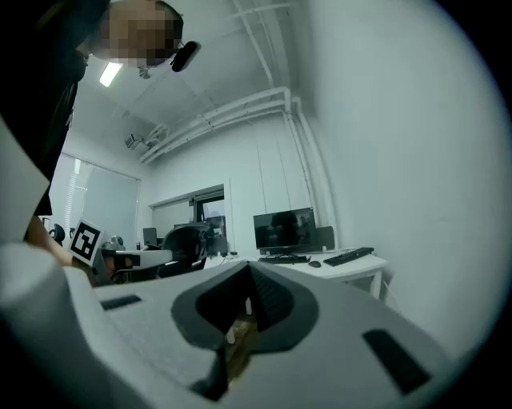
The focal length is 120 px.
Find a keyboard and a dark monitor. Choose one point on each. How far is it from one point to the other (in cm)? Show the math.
Keyboard: at (354, 255), depth ≈ 69.4 cm
Dark monitor: at (283, 229), depth ≈ 117.3 cm
Difference in the image plane ≈ 45.8 cm
Depth difference = 117.3 − 69.4 = 47.9 cm
Distance = √(difference in the image plane² + depth difference²) = √(45.8² + 47.9²) = 66.3 cm
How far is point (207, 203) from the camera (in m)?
2.031
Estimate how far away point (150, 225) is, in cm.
225.4
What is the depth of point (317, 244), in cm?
104.0
